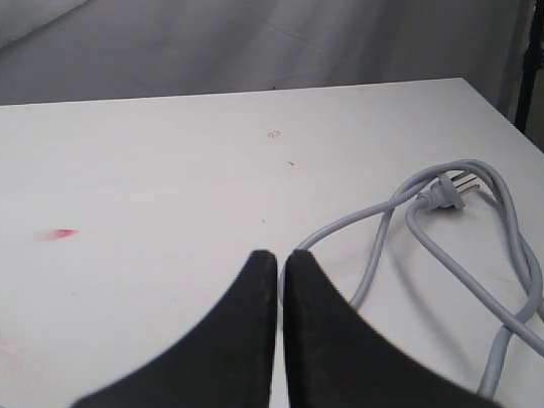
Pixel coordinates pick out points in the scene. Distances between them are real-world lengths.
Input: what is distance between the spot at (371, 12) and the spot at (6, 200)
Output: 707 millimetres
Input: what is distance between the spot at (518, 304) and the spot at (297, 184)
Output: 215 millimetres
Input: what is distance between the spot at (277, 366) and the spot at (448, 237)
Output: 187 millimetres
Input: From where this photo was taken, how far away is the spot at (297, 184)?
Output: 484 millimetres
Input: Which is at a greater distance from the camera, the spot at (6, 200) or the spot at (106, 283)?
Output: the spot at (6, 200)
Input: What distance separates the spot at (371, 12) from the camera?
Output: 907 millimetres
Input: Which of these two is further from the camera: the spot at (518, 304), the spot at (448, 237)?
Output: the spot at (448, 237)
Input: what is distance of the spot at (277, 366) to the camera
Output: 316 millimetres
